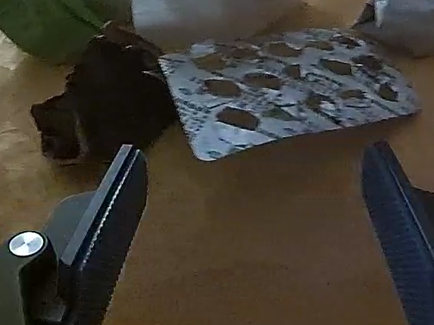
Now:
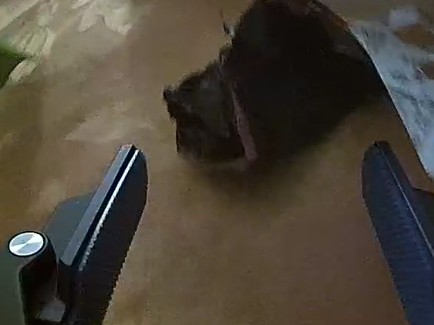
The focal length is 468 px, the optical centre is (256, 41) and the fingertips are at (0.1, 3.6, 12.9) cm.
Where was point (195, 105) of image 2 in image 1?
[53, 121]
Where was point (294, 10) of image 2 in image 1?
[116, 46]
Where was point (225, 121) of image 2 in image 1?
[72, 130]
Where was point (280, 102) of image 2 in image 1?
[109, 115]
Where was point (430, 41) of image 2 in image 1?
[220, 65]
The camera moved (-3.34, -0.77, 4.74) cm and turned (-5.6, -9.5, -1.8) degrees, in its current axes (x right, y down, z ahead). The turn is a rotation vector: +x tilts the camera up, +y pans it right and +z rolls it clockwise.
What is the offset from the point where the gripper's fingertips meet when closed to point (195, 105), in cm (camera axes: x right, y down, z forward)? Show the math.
In image 1: (53, 121)
Lens distortion: too large to triangulate
Depth: about 13.2 cm
Right of the camera = (x - centre x) * depth / focal length = (195 - 256) * 13.2 / 468 = -1.7 cm
Down from the camera = (y - centre y) * depth / focal length = (105 - 41) * 13.2 / 468 = 1.8 cm
From the fingertips = (right, down, depth) - fingertips = (-1.7, 1.8, 13.2) - (0.1, 3.6, 12.9) = (-1.8, -1.8, 0.3) cm
Between the fingers? maybe
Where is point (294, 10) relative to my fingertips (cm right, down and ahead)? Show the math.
In image 1: (116, 46)
Lens distortion: small
Corrected for the turn = (116, 46) rotated by (5.6, 9.5, 1.8) degrees = (198, -2)
Parallax in x = 198 - 294 = -96 px
Pixels from centre = 198 - 256 = -58 px
Depth = (focal length * move right - pixels from centre * move ahead) / parallax = (468 * (-3.34) - (-58) * 4.74) / (-96) = (-1563.12 - (-274.92)) / (-96) = -1288.2 / (-96) = 13.4 cm
Right of the camera = (x - centre x) * depth / focal length = (294 - 256) * 13.4 / 468 = 1.1 cm
Down from the camera = (y - centre y) * depth / focal length = (10 - 41) * 13.4 / 468 = -0.9 cm
From the fingertips = (right, down, depth) - fingertips = (1.1, -0.9, 13.4) - (0.1, 3.6, 12.9) = (1.0, -4.5, 0.5) cm
Between the fingers? no
